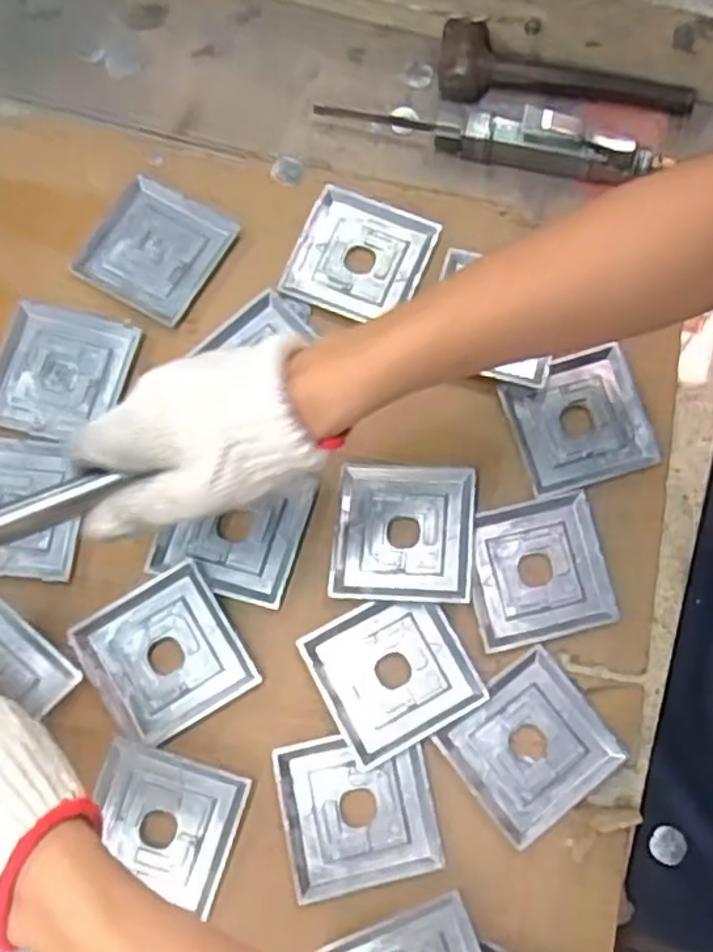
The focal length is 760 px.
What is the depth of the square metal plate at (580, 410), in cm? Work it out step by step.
Edge pixels: (557, 362), (603, 483)
True size across the view ≈ 8.8 cm
Size in the image = √((603 - 557)² + (483 - 362)²) = 129 px
Distance = focal length · true size / size in the image = 760 · 8.8 / 129 = 51.8 cm
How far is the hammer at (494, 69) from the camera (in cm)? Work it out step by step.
Edge pixels: (436, 76), (694, 92)
True size across the view ≈ 19.2 cm
Size in the image = √((694 - 436)² + (92 - 76)²) = 258 px
Distance = focal length · true size / size in the image = 760 · 19.2 / 258 = 56.6 cm
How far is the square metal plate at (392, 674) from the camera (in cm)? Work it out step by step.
Edge pixels: (326, 707), (459, 638)
True size across the view ≈ 9.5 cm
Size in the image = √((459 - 326)² + (707 - 638)²) = 150 px
Distance = focal length · true size / size in the image = 760 · 9.5 / 150 = 48.1 cm
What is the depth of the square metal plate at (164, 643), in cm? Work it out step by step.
Edge pixels: (98, 696), (227, 616)
True size across the view ≈ 9.5 cm
Size in the image = √((227 - 98)² + (696 - 616)²) = 152 px
Distance = focal length · true size / size in the image = 760 · 9.5 / 152 = 47.5 cm
